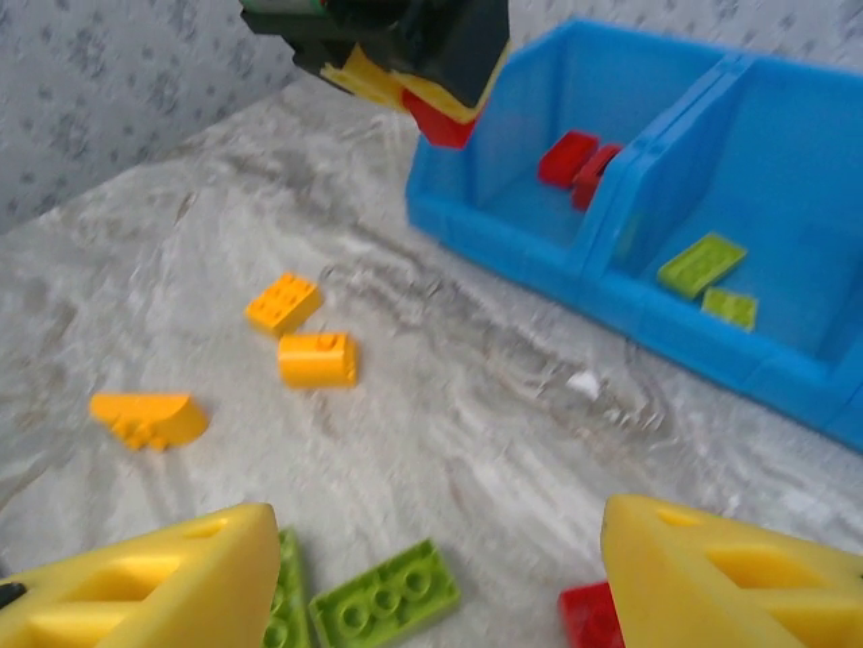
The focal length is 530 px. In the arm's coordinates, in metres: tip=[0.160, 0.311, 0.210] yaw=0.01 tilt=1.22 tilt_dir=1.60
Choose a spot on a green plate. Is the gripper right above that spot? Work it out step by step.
Green plate: at (384, 601)
Going straight down, the gripper lands: below the image
Error right in the image ≈ -0.039 m
Error up in the image ≈ 0.040 m
Image right, in the arm's axes = (cos(yaw), sin(yaw)) = (cos(0.01), sin(0.01)) = (1.000, 0.010)
Image up, in the arm's axes = (-sin(yaw), cos(yaw)) = (-0.010, 1.000)
Move = error right × image right + error up × image up = -0.039 × (1.000, 0.010) + 0.040 × (-0.010, 1.000) = (-0.039, 0.040) m
New position = tip + move = (0.160, 0.311) + (-0.039, 0.040) = (0.121, 0.351) m
Length of the move = √((-0.039)² + 0.040²) = 0.056 m
Lined up (within 0.02 m)? 0.056 ≥ 0.02, so no
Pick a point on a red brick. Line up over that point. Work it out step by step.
Red brick: at (593, 614)
Going straight down, the gripper lands: below the image
Error right in the image ≈ 0.056 m
Error up in the image ≈ 0.030 m
Image right, in the arm's axes = (cos(yaw), sin(yaw)) = (cos(0.01), sin(0.01)) = (1.000, 0.010)
Image up, in the arm's axes = (-sin(yaw), cos(yaw)) = (-0.010, 1.000)
Move = error right × image right + error up × image up = 0.056 × (1.000, 0.010) + 0.030 × (-0.010, 1.000) = (0.056, 0.031) m
New position = tip + move = (0.160, 0.311) + (0.056, 0.031) = (0.216, 0.342) m
Length of the move = √(0.056² + 0.031²) = 0.064 m
Lined up already (within 0.02 m)? 0.064 ≥ 0.02, so no
